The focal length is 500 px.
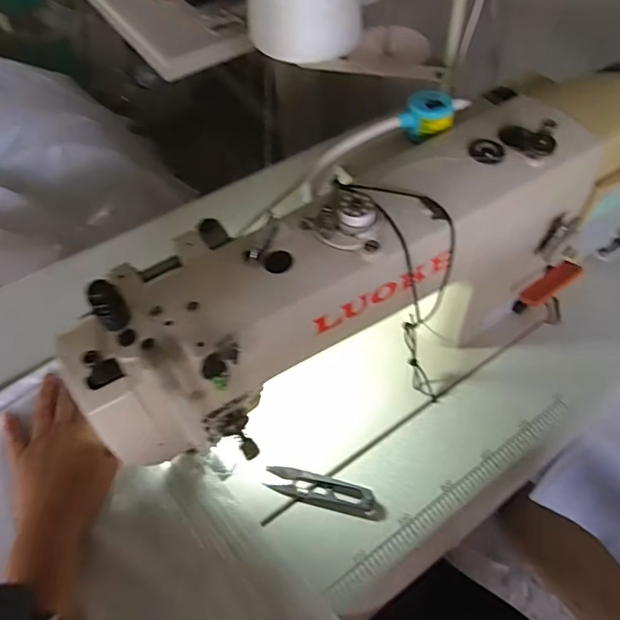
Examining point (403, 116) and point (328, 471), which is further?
point (328, 471)

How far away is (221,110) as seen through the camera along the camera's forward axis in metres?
2.073

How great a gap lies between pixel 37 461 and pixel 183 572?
16.8 cm

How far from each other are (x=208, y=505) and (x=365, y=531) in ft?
0.467

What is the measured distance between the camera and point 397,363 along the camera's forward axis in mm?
519

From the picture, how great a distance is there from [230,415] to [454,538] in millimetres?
247

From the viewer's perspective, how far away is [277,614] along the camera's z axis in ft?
1.404

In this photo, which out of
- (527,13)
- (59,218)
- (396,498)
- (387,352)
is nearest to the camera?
(396,498)

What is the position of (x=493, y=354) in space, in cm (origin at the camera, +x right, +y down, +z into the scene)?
(20.4, 4.8, 55.2)

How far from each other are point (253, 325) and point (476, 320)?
0.979ft

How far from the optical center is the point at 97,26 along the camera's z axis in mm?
2065

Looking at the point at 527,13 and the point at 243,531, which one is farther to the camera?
the point at 527,13

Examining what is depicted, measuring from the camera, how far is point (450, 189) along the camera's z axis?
1.299 feet

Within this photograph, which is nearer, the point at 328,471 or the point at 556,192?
the point at 556,192

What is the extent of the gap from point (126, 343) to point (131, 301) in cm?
3.5

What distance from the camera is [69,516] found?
43.4 centimetres

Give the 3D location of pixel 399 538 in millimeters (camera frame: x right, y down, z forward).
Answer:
(80, 201, 454)

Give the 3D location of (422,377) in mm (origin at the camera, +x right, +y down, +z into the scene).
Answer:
(118, 70, 526)

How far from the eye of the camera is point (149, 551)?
0.447 metres

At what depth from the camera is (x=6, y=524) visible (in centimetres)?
46.3

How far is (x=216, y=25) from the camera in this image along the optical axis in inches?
40.77

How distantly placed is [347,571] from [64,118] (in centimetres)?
137.3

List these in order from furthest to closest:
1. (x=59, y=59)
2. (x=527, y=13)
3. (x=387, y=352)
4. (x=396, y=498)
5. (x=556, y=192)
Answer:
1. (x=59, y=59)
2. (x=527, y=13)
3. (x=387, y=352)
4. (x=396, y=498)
5. (x=556, y=192)
